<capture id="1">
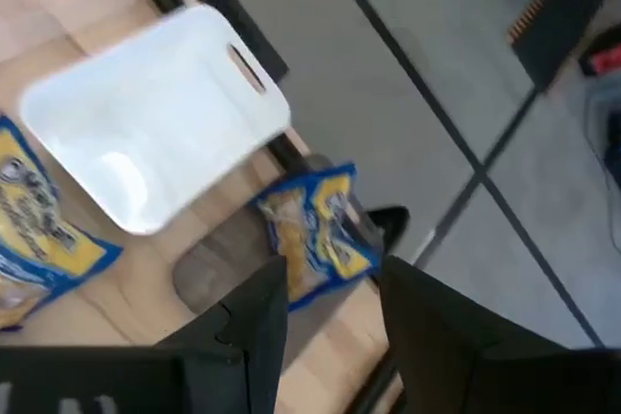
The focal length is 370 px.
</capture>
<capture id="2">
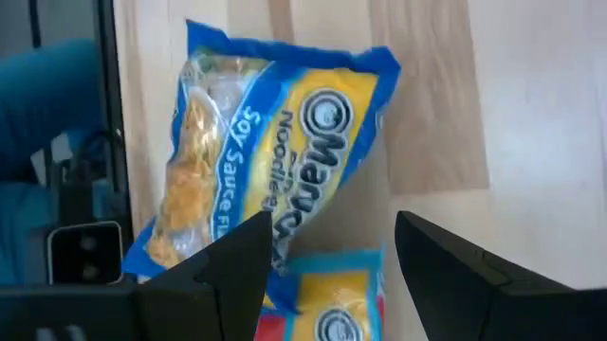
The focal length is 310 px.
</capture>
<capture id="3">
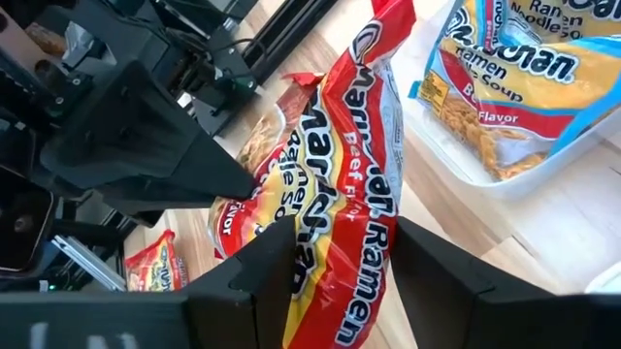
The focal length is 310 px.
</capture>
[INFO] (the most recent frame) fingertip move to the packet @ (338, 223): Left by 0.3 cm / up by 0.9 cm / back by 1.3 cm
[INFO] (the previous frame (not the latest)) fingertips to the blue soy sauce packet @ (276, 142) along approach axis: 3.3 cm
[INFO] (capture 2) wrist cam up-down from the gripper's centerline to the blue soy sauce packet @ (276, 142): Up by 2.1 cm
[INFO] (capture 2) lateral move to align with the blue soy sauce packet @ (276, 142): Left by 2.4 cm
